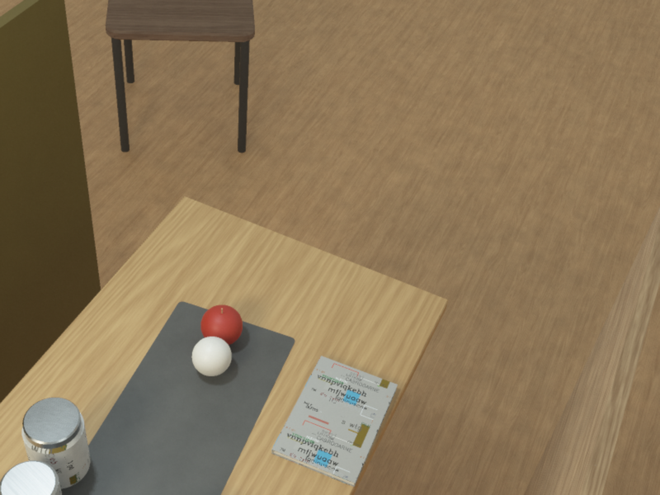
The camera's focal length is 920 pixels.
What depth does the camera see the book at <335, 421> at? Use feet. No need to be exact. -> 5
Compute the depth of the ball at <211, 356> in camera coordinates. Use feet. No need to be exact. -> 5
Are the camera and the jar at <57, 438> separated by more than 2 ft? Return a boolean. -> True
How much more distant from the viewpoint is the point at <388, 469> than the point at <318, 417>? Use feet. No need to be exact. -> 3
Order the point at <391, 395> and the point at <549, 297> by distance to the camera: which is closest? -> point at <391, 395>
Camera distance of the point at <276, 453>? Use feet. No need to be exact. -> 4
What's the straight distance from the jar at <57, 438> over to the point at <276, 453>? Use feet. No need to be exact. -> 1
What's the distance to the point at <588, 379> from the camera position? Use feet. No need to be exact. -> 5
